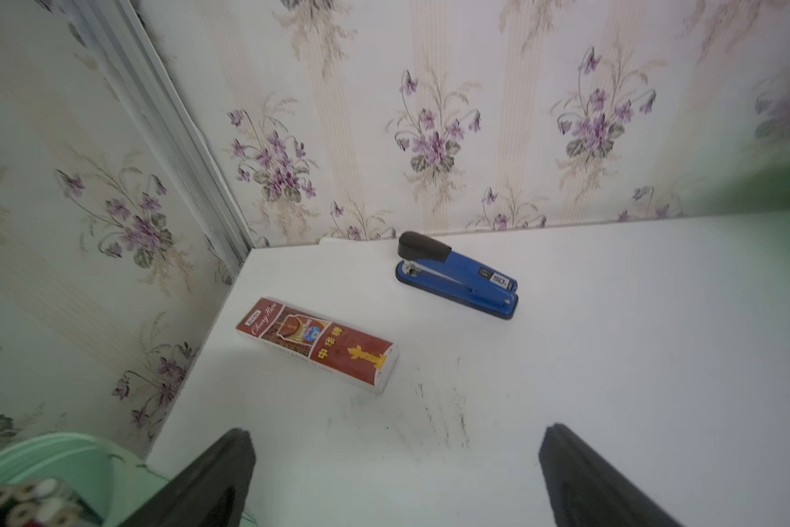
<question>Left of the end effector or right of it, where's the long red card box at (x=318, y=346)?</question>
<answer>left</answer>
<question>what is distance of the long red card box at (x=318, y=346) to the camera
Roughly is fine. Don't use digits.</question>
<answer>thirty-three centimetres</answer>
